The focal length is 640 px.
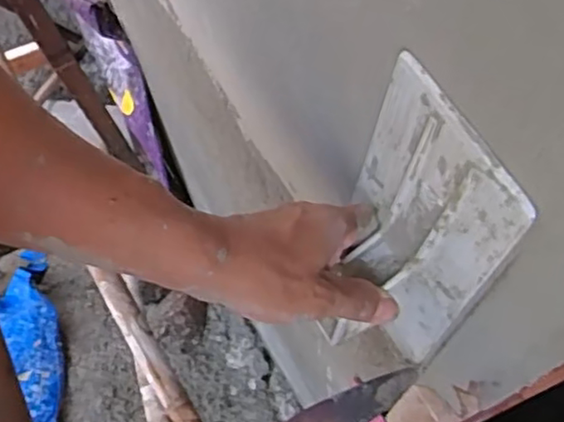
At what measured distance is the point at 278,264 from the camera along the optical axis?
33.0 cm

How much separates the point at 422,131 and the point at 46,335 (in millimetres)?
1929

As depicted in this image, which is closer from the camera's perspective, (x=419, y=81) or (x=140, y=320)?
(x=419, y=81)

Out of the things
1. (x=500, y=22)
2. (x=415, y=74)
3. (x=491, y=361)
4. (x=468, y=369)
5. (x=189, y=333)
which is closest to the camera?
(x=500, y=22)

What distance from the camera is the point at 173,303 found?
6.827ft

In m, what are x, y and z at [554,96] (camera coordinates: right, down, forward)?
(0.084, -0.035, 0.197)

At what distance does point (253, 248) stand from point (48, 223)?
101mm

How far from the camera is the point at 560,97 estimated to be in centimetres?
19.5

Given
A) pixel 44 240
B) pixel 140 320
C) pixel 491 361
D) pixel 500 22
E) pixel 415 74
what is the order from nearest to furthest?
pixel 500 22, pixel 415 74, pixel 44 240, pixel 491 361, pixel 140 320

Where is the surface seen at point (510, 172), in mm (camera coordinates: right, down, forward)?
(85, -14, 236)

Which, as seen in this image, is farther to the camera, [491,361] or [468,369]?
[468,369]

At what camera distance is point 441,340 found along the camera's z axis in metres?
0.412

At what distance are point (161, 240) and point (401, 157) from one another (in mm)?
124

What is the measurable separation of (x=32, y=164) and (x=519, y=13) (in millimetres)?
204

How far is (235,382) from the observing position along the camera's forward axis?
2.051 metres

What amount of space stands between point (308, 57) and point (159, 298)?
1.839 m

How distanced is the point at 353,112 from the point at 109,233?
0.143 metres

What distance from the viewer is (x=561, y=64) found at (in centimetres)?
18.6

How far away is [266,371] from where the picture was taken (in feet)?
6.693

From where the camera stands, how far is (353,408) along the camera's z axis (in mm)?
451

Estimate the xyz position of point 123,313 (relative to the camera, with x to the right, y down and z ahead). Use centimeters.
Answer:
(-27.0, 17.5, 108.6)

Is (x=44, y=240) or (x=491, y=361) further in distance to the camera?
(x=491, y=361)

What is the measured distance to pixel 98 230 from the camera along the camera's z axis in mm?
301
